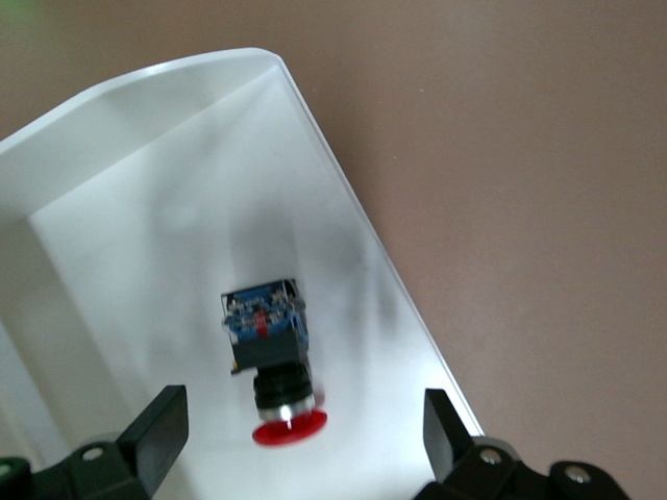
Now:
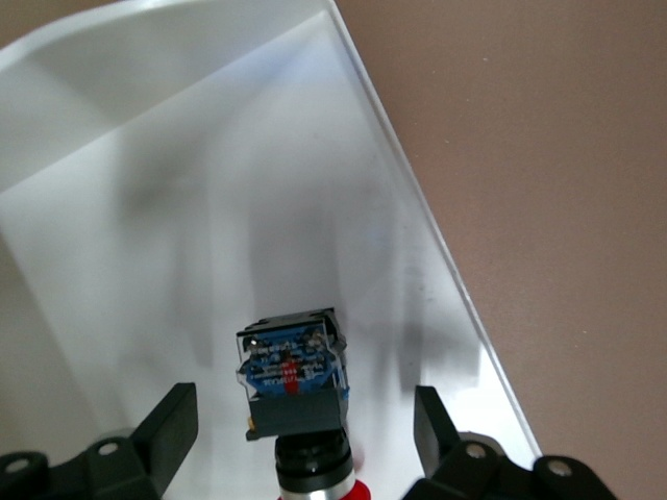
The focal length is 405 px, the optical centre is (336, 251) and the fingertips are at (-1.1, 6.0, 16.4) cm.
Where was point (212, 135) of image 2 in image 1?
[199, 157]
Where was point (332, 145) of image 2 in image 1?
[287, 160]
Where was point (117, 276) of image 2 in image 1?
[131, 267]
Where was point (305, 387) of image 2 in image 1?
[271, 330]
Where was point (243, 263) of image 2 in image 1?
[225, 249]
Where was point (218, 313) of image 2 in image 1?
[208, 288]
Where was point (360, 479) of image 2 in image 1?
[321, 408]
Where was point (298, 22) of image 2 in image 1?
[258, 74]
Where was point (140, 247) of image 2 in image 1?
[148, 244]
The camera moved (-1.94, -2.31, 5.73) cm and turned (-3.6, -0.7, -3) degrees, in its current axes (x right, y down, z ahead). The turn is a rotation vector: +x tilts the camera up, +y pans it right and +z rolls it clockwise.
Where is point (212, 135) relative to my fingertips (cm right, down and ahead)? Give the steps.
Same point in image 1: (199, 157)
Lens distortion: small
Corrected for the turn = (199, 157) rotated by (3.6, 0.7, 3) degrees = (208, 123)
Shift in y = 123 − 135 = -12 px
Pixels from centre = 123 − 251 = -128 px
Depth = (focal length × move down − pixels from centre × move ahead) ÷ shift = (405 × (-2.31) − (-128) × 5.73) ÷ (-12) = (-935.55 − (-733.44)) ÷ (-12) = -202.11 ÷ (-12) = 16.8 cm
Right of the camera = (x − centre x) × depth ÷ focal length = (212 − 336) × 16.8 ÷ 405 = -5.1 cm
Down from the camera = (y − centre y) × depth ÷ focal length = (135 − 251) × 16.8 ÷ 405 = -4.8 cm
Offset = (right, down, depth) − fingertips = (-5.1, -4.8, 16.8) − (-1.1, 6.0, 16.4) = (-4.0, -10.8, 0.4) cm
Between the fingers? no
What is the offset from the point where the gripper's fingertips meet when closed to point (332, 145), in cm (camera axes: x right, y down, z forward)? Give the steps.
Same point in image 1: (287, 160)
Lens distortion: small
Corrected for the turn = (287, 160) rotated by (3.6, 0.7, 3) degrees = (297, 131)
Shift in x = 297 − 332 = -35 px
Pixels from centre = 297 − 336 = -39 px
Depth = (focal length × move right − pixels from centre × move ahead) ÷ shift = (405 × (-1.94) − (-39) × 5.73) ÷ (-35) = (-785.7 − (-223.47)) ÷ (-35) = -562.23 ÷ (-35) = 16.1 cm
Right of the camera = (x − centre x) × depth ÷ focal length = (332 − 336) × 16.1 ÷ 405 = -0.2 cm
Down from the camera = (y − centre y) × depth ÷ focal length = (145 − 251) × 16.1 ÷ 405 = -4.2 cm
Offset = (right, down, depth) − fingertips = (-0.2, -4.2, 16.1) − (-1.1, 6.0, 16.4) = (0.9, -10.2, -0.3) cm
Between the fingers? no
